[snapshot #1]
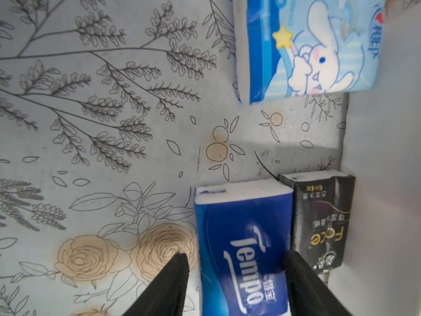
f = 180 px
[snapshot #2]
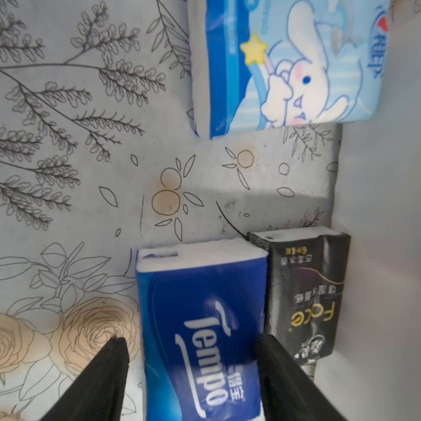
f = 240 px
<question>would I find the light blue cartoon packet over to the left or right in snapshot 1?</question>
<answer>right</answer>
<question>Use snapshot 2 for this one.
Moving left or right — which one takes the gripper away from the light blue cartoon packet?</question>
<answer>left</answer>
